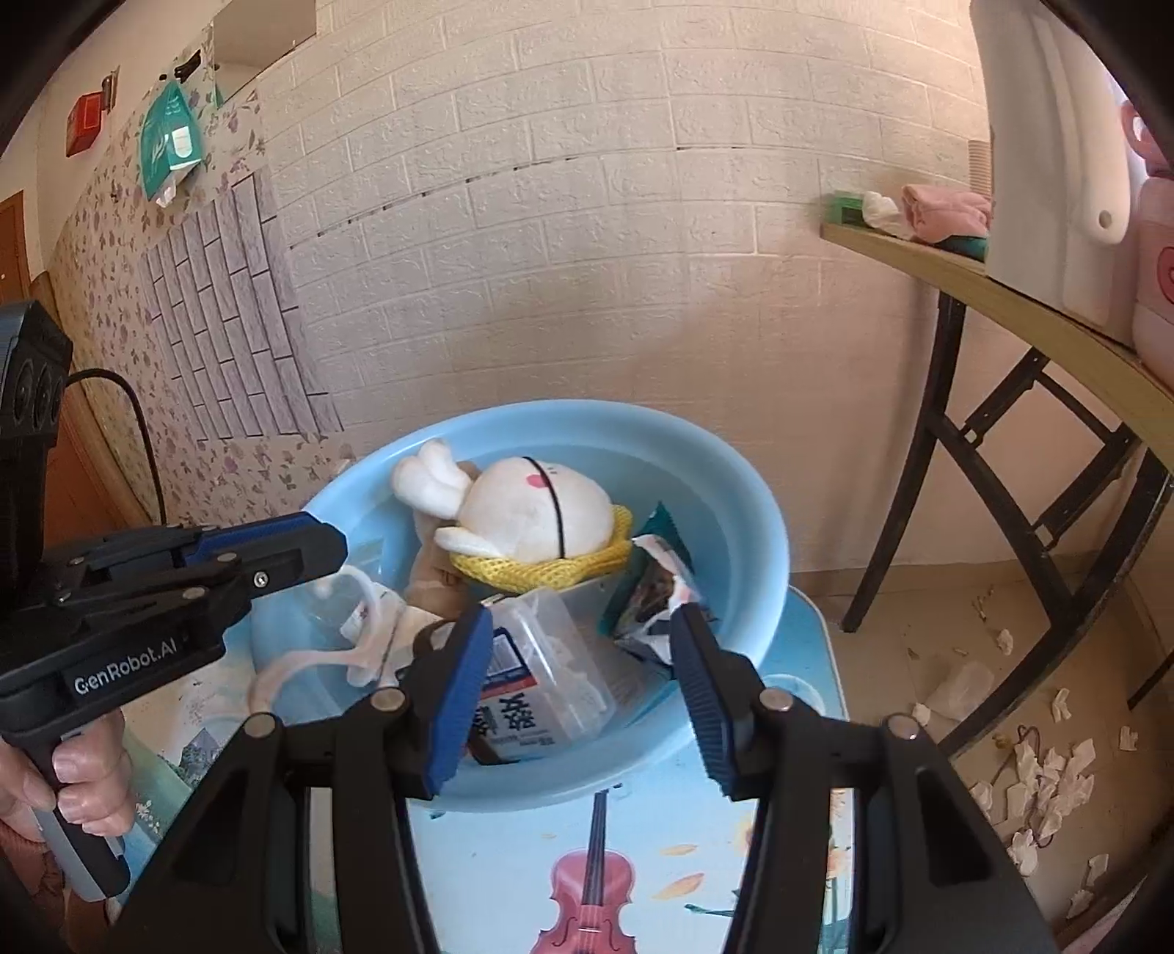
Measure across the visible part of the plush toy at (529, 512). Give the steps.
True size ≈ 11.6 cm
Endpoints: (392, 486), (613, 529)
Apparent size = √((613 − 392)² + (529 − 486)²) = 225 px
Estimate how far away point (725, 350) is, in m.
0.619
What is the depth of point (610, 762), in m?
0.107
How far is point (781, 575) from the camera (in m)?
0.152
